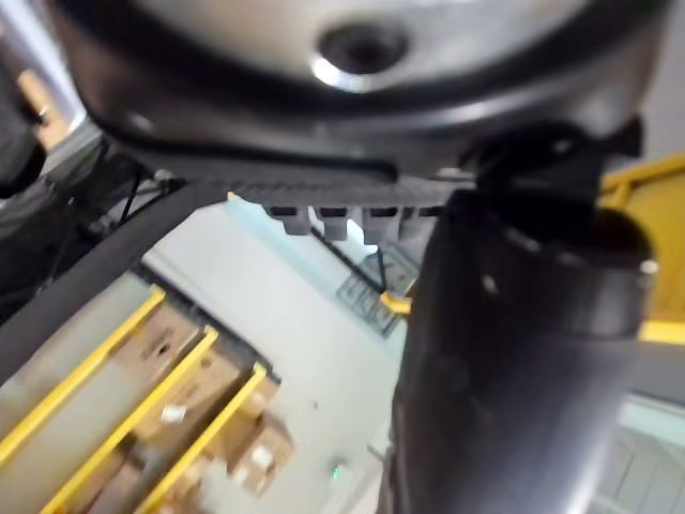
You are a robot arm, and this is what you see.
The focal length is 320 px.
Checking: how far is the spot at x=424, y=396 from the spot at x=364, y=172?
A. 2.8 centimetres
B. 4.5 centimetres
B
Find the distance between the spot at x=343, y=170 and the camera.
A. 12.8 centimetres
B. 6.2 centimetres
B
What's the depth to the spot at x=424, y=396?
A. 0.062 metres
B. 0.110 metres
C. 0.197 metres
A
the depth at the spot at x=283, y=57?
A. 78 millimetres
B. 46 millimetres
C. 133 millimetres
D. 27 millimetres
B
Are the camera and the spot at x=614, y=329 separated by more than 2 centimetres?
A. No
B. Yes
B
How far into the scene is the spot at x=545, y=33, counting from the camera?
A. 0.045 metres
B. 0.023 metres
A
